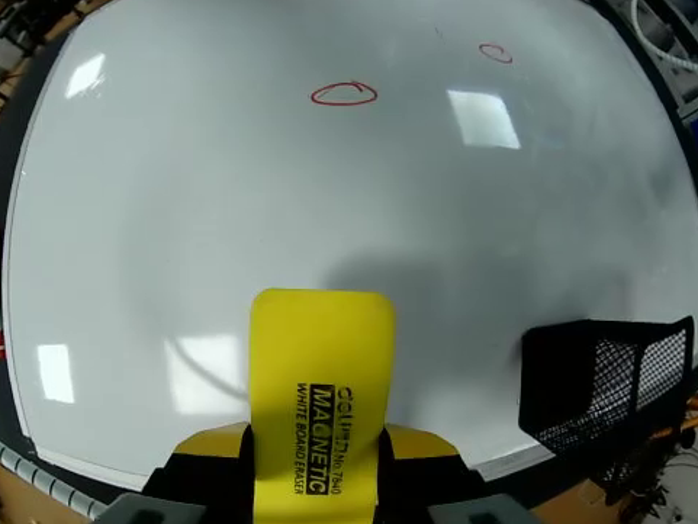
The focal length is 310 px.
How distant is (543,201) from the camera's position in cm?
18.6

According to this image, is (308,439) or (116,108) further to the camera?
(116,108)

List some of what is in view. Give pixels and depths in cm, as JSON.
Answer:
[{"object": "eraser", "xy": [322, 420], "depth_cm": 9.6}]

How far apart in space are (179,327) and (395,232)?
0.467 feet

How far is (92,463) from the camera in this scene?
0.141 metres

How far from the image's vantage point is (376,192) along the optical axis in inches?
7.06

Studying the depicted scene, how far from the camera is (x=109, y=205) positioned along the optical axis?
0.563ft

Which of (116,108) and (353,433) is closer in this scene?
(353,433)

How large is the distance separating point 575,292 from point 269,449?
0.218 metres

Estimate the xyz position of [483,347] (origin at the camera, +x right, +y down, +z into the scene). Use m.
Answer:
(0.084, 0.050, 0.170)

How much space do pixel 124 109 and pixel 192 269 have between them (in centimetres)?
16.7

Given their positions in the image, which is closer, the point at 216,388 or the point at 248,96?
the point at 216,388

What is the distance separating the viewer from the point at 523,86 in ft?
0.660

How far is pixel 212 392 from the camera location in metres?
0.159

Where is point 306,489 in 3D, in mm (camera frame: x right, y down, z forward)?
(-14, 85, 91)

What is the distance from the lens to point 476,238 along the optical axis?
7.04 inches

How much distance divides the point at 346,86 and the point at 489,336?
189 mm

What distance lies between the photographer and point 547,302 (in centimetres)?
17.6
